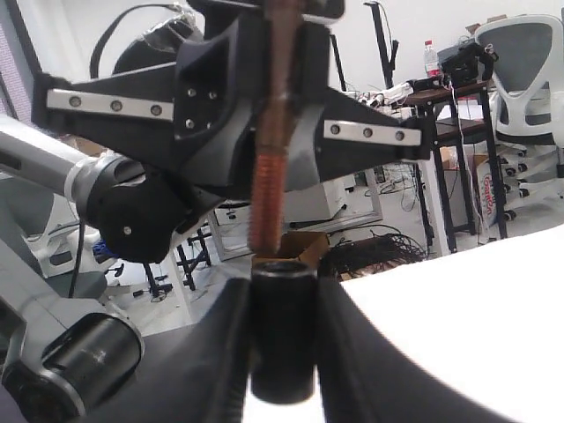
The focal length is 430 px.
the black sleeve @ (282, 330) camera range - 10.4 centimeters
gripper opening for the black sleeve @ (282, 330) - 1.6 centimeters
